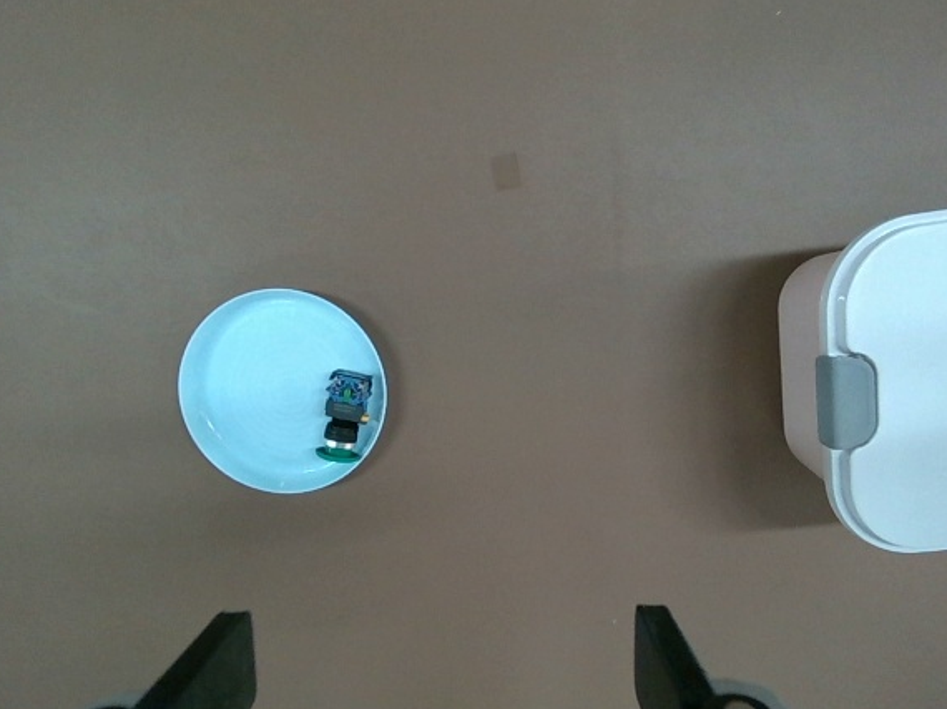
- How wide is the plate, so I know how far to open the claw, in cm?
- approximately 18.4 centimeters
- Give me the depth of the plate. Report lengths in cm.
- approximately 58.3 centimeters
